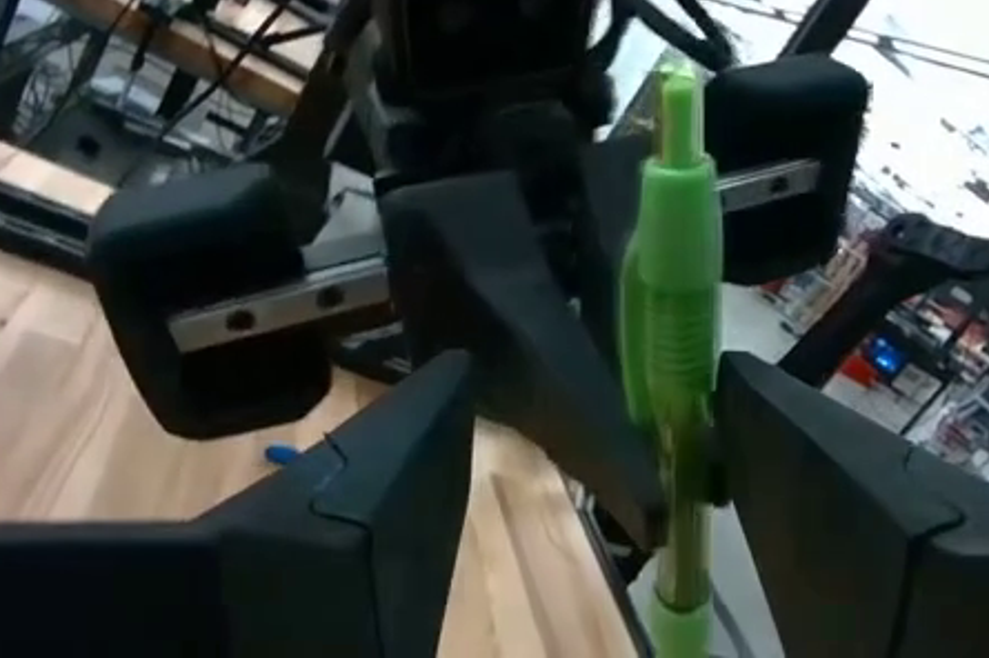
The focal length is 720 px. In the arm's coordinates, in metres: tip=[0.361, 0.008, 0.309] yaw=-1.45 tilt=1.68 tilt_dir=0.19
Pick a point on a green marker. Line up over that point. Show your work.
Green marker: at (672, 267)
Going straight down, the gripper lands at: (607, 389)
Gap right in the picture ≈ -0.003 m
Gap up in the picture ≈ -0.007 m, ignoring height (the point only appears above the landing spot because of the viewpoint)
Picture right, in the arm's axes = (cos(yaw), sin(yaw)) = (cos(-1.45), sin(-1.45)) = (0.121, -0.993)
Picture up, in the arm's axes = (-sin(yaw), cos(yaw)) = (0.993, 0.121)
Move = gap right × picture right + gap up × picture up = -0.003 × (0.121, -0.993) + (-0.007) × (0.993, 0.121) = (-0.007, 0.002) m
Target = tip + move = (0.361, 0.008) + (-0.007, 0.002) = (0.354, 0.010) m
Length of the move = √((-0.007)² + 0.002²) = 0.007 m
Lined up to begin with (within 0.02 m)? 0.007 < 0.02, so yes
